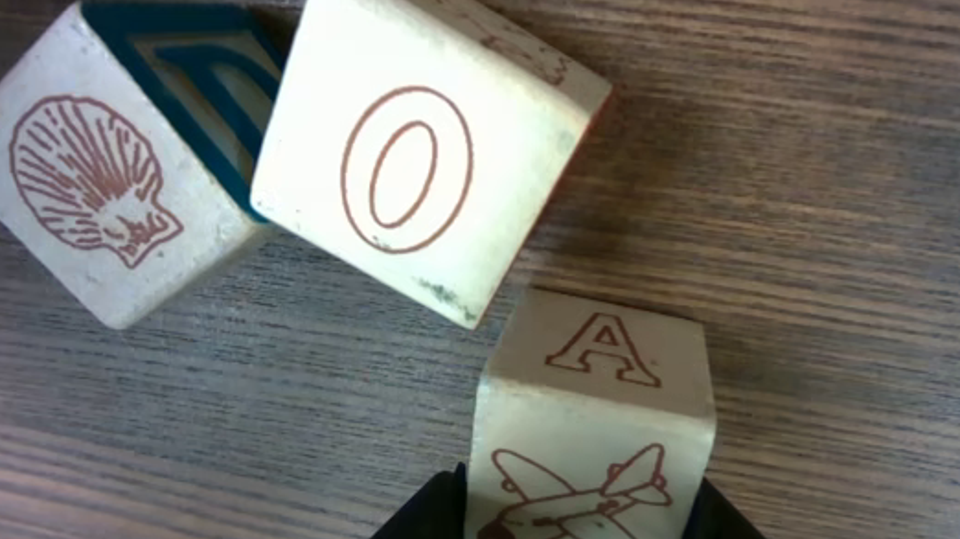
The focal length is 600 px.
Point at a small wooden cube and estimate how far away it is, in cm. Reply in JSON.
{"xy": [131, 102], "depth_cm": 6.5}
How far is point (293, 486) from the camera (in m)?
0.130
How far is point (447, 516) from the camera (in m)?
0.081
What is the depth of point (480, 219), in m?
0.064
